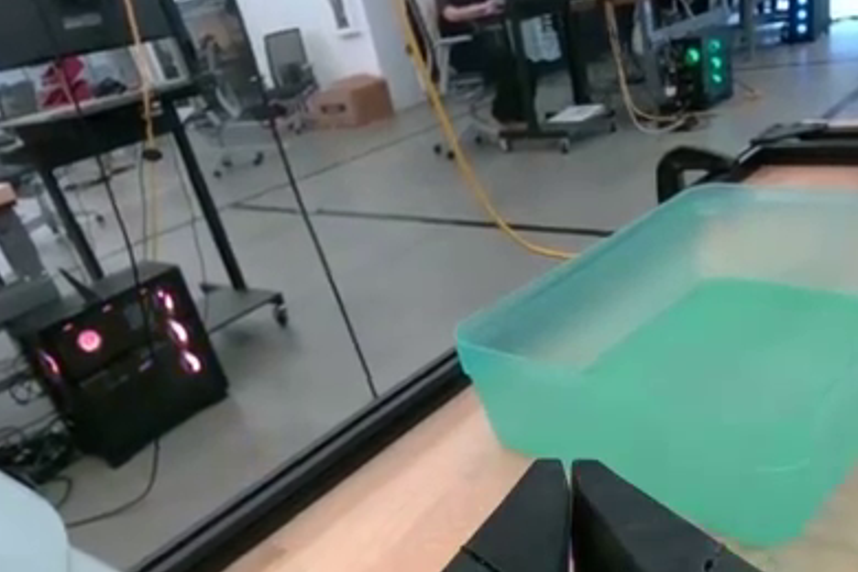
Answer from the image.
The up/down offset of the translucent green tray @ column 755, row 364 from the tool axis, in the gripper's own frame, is 85 millimetres down.
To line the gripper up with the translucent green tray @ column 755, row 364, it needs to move 134 millimetres to the right.
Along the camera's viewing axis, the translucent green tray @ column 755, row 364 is 403 millimetres out.
